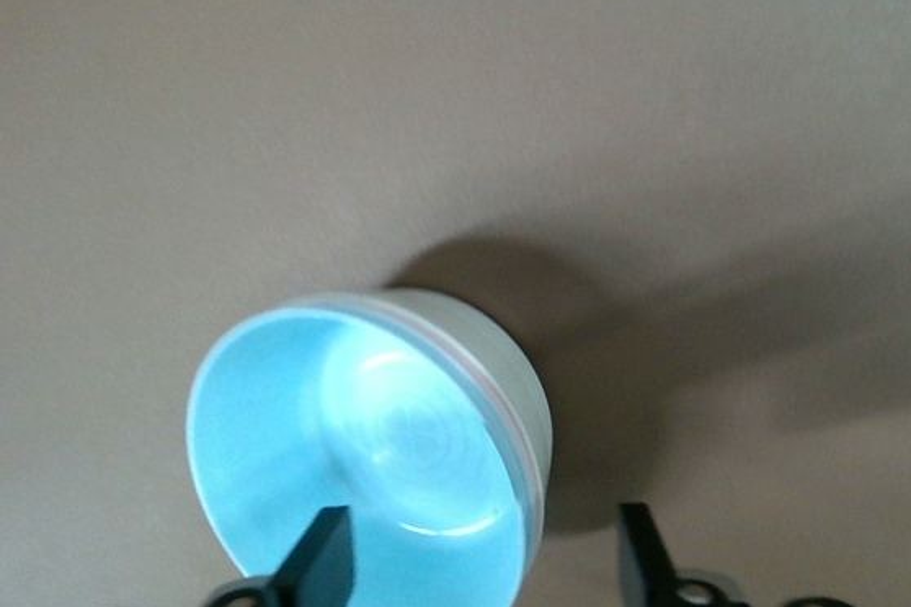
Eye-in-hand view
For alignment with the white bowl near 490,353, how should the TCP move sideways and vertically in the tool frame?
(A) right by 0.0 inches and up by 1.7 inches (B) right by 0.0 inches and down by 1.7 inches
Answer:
(A)
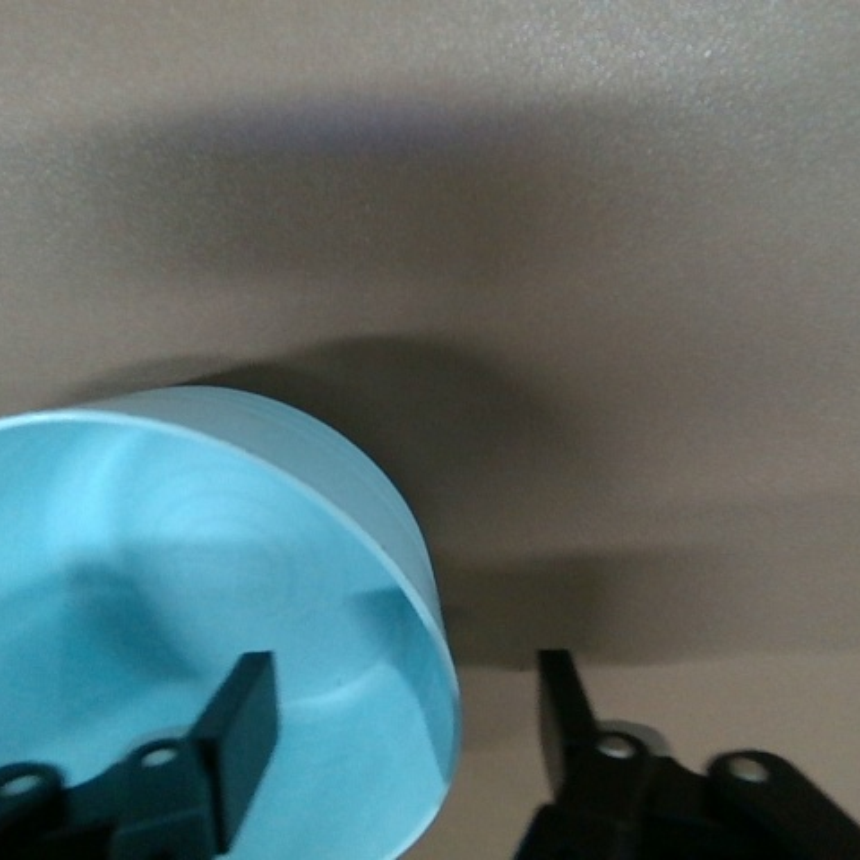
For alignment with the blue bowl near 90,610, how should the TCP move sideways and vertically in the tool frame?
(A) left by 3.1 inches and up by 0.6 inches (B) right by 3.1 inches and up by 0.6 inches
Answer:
(A)
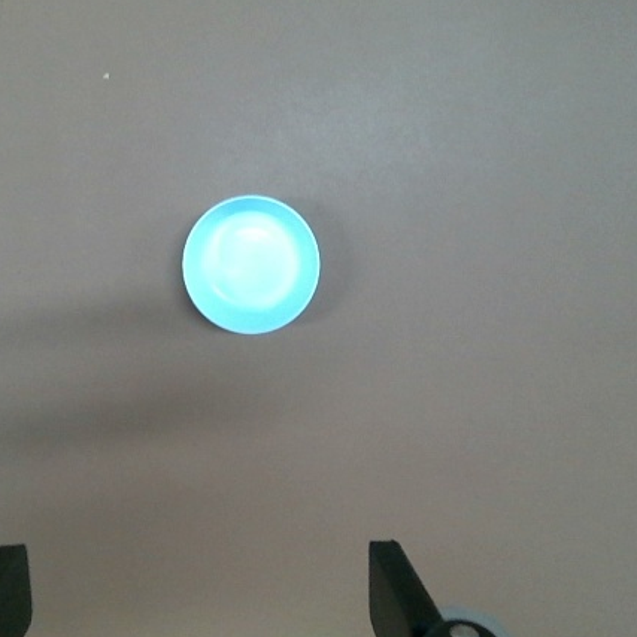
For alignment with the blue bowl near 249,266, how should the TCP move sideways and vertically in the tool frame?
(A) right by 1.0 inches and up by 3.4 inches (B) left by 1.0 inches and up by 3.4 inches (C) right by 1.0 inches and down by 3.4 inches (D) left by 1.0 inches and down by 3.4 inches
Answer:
(A)
